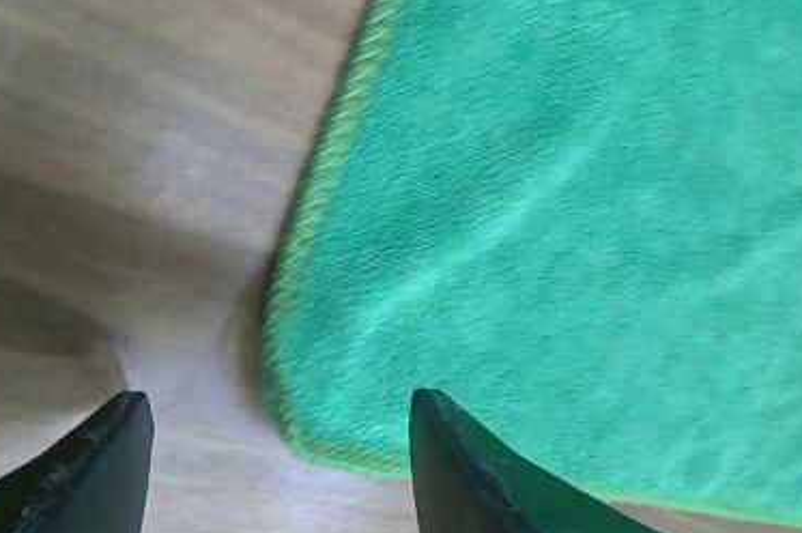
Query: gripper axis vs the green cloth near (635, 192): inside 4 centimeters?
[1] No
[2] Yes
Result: 1
